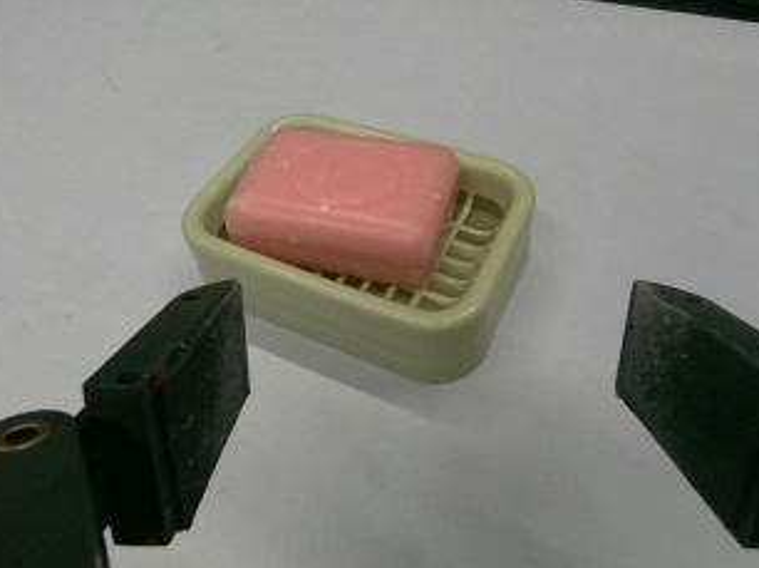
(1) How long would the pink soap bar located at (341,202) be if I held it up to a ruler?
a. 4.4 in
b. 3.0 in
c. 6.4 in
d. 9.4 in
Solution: b.
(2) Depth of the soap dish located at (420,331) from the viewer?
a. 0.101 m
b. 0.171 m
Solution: b.
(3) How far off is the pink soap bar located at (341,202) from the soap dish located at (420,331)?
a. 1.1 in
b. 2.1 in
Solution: b.
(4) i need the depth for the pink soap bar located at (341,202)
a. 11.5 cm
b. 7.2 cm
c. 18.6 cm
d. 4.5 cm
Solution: c.
